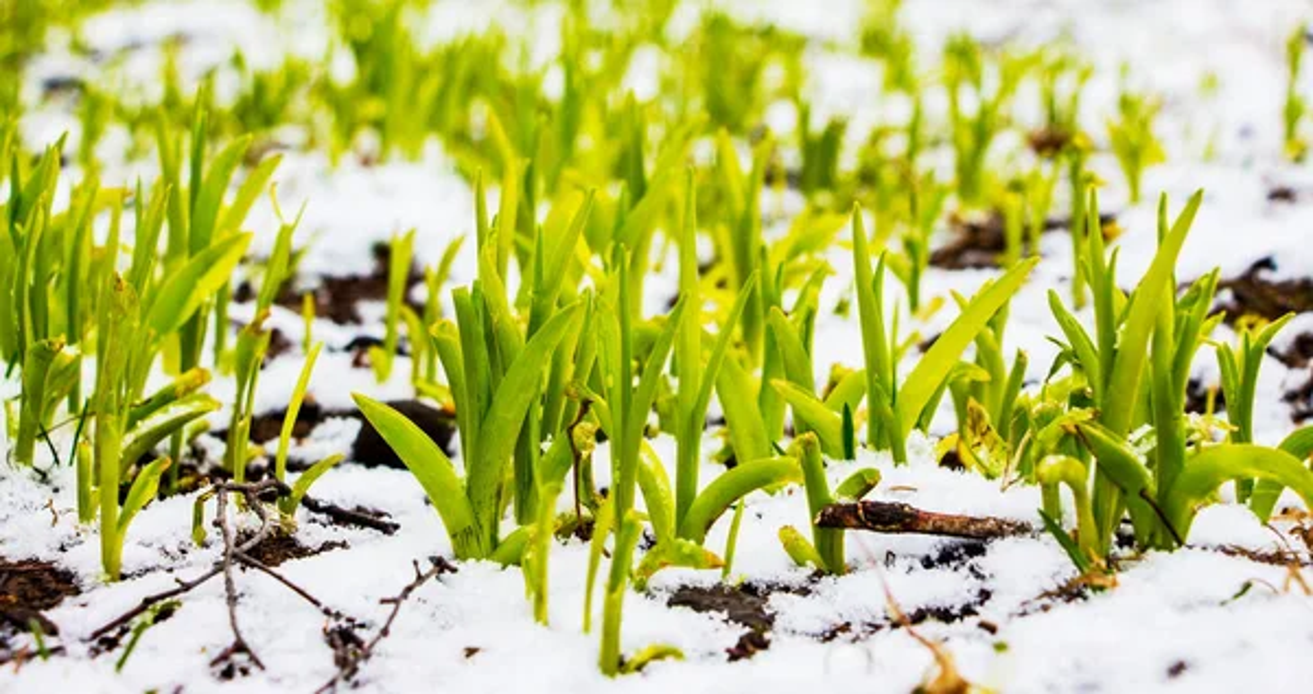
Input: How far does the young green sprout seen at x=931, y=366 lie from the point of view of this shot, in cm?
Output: 67.2 cm
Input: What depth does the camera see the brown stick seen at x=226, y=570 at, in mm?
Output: 597 mm
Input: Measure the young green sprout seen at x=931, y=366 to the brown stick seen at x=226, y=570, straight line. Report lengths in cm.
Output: 25.0 cm
